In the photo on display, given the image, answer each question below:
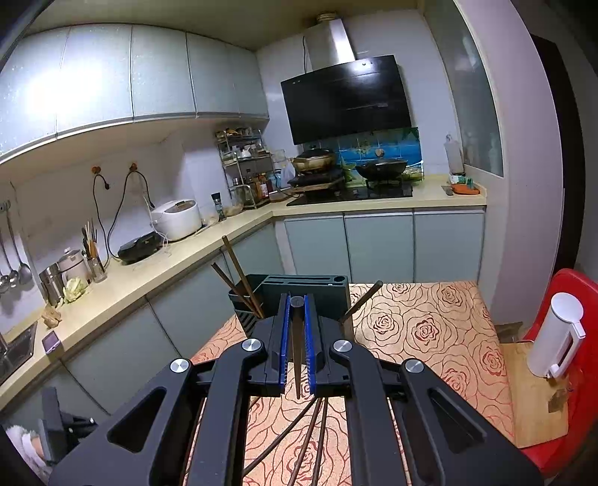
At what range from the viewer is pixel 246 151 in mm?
1526

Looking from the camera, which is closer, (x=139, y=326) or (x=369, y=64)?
(x=139, y=326)

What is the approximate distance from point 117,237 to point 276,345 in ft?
4.852

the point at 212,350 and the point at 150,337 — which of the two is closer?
the point at 212,350

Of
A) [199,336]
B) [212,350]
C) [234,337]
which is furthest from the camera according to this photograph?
[199,336]

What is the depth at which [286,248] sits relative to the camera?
56.76 inches

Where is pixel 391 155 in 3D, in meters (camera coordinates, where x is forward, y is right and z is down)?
(1.417, 0.655, -0.622)

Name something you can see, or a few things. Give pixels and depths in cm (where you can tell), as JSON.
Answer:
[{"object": "dark chopstick", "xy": [297, 348]}, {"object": "kitchen counter", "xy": [150, 269], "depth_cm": 82.6}, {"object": "rice cooker", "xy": [176, 218], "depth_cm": 111.7}, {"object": "white dispenser", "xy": [557, 337]}, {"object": "holder", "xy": [299, 295]}]

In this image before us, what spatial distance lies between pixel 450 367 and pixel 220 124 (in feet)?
5.713

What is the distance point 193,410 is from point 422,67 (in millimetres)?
1818

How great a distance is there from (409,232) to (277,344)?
112.5 centimetres

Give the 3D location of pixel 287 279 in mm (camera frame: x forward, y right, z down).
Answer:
(413, -16, 61)

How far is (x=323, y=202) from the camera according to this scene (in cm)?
124.0

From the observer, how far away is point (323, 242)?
1.297 m

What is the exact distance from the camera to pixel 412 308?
1.578ft

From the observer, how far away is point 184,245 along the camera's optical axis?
1049 mm

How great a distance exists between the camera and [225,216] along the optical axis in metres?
1.468

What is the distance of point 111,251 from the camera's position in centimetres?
104.7
